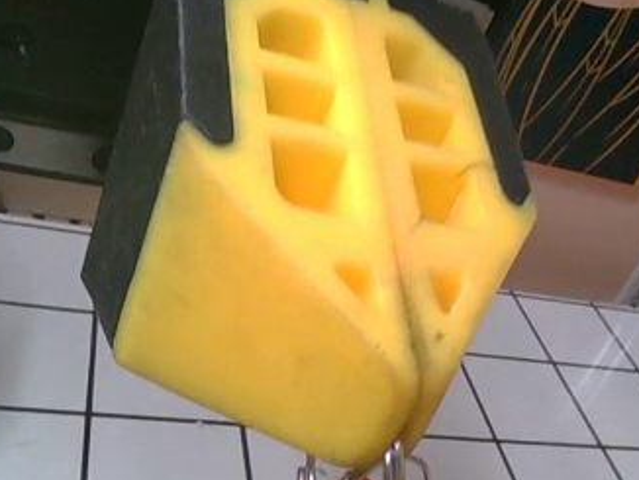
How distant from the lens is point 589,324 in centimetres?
77.2

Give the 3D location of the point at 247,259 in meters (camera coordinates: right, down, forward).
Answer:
(-0.007, 0.002, 0.082)

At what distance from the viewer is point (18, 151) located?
144 mm

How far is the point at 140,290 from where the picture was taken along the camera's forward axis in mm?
90

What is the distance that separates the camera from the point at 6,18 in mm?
126

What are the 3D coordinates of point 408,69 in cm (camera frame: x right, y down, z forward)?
(1.3, -2.5, 11.5)

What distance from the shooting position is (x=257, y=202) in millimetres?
82

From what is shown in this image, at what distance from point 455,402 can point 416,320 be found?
1.792 ft

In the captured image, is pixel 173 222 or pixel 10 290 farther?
pixel 10 290

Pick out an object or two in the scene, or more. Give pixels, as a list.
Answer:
- thin silvery keyring [398, 463]

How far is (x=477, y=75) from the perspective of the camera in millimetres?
118

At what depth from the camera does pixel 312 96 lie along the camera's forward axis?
0.098 m

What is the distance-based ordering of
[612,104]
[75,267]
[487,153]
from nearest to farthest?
1. [487,153]
2. [75,267]
3. [612,104]

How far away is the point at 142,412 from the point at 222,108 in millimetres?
450

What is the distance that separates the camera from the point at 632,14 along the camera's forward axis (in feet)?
2.352

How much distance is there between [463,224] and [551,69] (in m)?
0.685

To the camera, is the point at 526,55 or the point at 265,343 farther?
the point at 526,55

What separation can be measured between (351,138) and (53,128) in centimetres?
7.0
